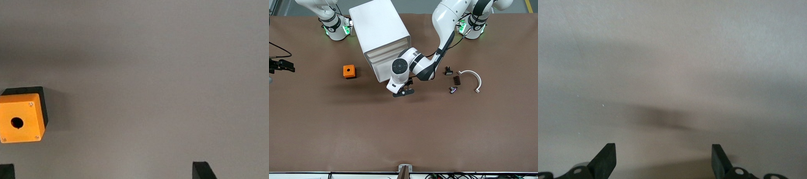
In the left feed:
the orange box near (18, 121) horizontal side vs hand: left
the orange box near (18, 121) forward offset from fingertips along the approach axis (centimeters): 35.6
